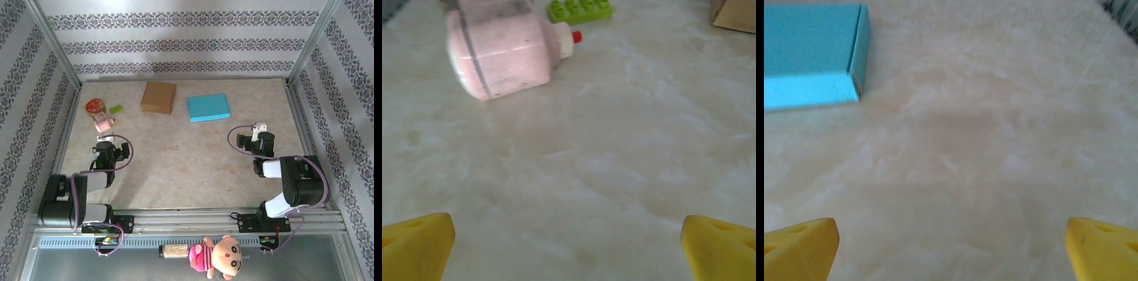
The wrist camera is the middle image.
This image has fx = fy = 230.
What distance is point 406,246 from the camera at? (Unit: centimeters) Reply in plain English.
Close to 6.9 cm.
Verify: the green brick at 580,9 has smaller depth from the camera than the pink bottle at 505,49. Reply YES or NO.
NO.
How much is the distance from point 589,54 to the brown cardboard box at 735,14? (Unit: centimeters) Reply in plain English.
It comes to 14.2 cm.
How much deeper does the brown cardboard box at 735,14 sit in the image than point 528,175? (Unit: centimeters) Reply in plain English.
Roughly 6.3 cm.
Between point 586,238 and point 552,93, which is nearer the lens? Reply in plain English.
Going with point 586,238.
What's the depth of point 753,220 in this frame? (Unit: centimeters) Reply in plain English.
That's 13.1 cm.
